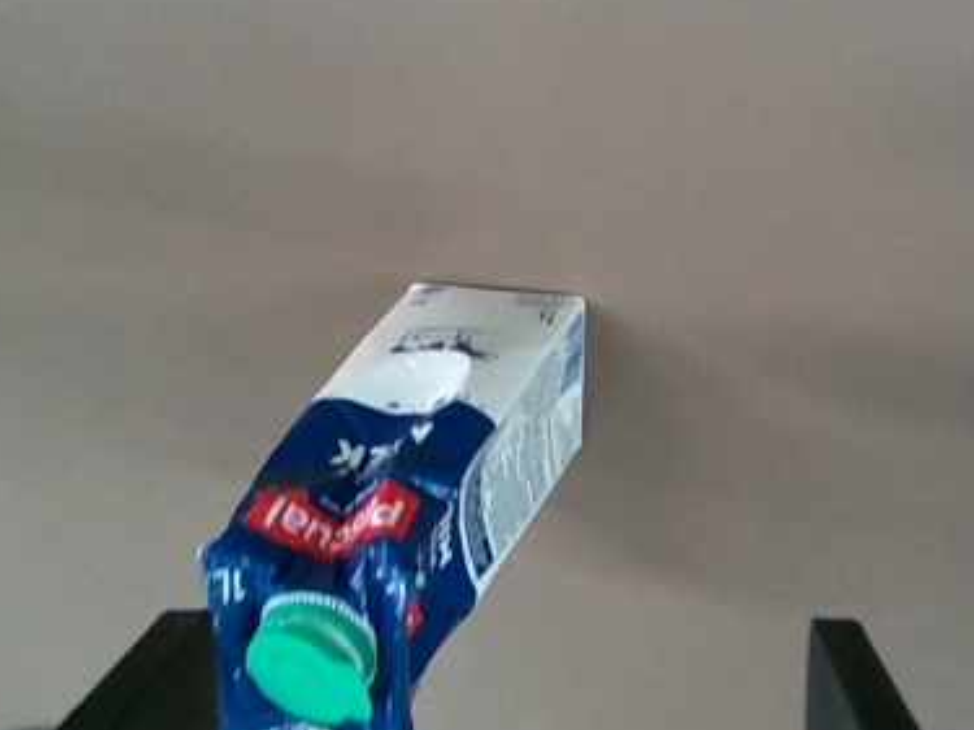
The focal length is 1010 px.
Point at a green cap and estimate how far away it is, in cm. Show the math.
Pixel: (312, 642)
Edge pixels: (248, 653), (372, 665)
Apparent span = √((372 − 248)² + (665 − 653)²) = 125 px
Real span ≈ 3.1 cm
Distance = focal length × real span / apparent span = 1010 × 3.1 / 125 = 25.0 cm
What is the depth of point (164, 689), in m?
0.13
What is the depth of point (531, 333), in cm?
36.9
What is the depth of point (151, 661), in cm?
13.2
